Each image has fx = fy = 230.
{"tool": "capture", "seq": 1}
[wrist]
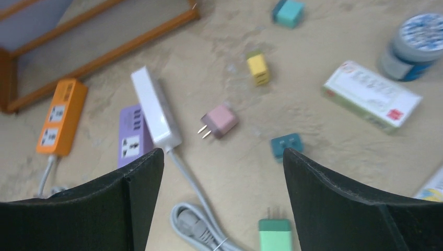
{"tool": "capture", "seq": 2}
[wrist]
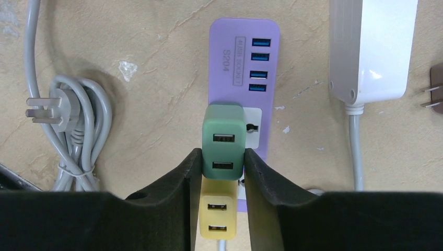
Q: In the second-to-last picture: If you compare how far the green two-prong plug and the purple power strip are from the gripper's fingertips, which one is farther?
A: The purple power strip.
